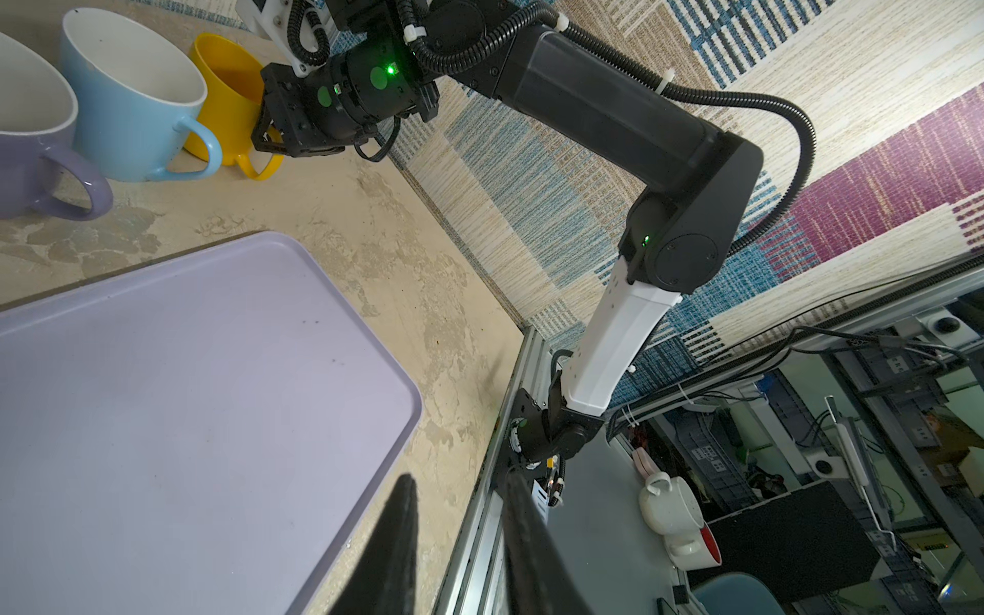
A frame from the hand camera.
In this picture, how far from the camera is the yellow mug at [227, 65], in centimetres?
Approximately 37 cm.
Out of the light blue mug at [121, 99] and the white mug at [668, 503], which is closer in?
The light blue mug, by the look of it.
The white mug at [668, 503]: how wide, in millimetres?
About 112 mm across.
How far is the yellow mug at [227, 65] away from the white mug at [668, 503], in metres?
Somewhere around 0.98 m.
